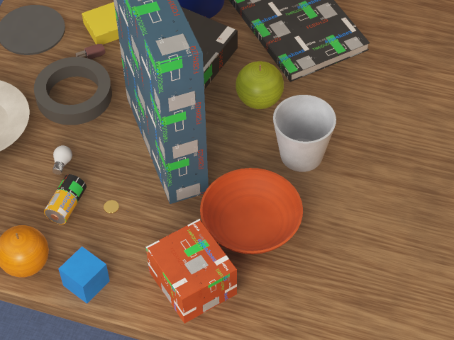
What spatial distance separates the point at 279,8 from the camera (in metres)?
1.569

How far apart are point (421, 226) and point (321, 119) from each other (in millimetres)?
199

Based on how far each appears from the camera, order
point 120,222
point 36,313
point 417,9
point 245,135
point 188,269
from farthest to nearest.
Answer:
point 36,313, point 417,9, point 245,135, point 120,222, point 188,269

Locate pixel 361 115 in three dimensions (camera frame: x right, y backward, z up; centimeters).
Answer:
(19.5, -146.0, 8.0)

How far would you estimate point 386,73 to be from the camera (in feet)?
4.947

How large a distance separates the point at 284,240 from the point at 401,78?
1.157 feet

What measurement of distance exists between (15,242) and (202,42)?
1.405 ft

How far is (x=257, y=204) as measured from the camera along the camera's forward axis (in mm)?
1364

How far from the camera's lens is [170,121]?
48.52 inches

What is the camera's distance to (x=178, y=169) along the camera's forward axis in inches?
51.77

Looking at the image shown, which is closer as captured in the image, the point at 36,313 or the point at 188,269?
the point at 188,269

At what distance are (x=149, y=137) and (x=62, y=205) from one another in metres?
0.149

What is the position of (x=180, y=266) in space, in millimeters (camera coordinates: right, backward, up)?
(-57, -1238, -119)

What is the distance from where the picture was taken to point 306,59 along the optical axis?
1.505m

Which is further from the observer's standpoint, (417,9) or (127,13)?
(417,9)

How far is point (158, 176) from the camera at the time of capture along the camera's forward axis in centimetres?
139.6

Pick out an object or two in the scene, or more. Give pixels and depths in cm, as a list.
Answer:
- bulb [61, 159]: 139.2 cm

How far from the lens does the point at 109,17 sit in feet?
5.089
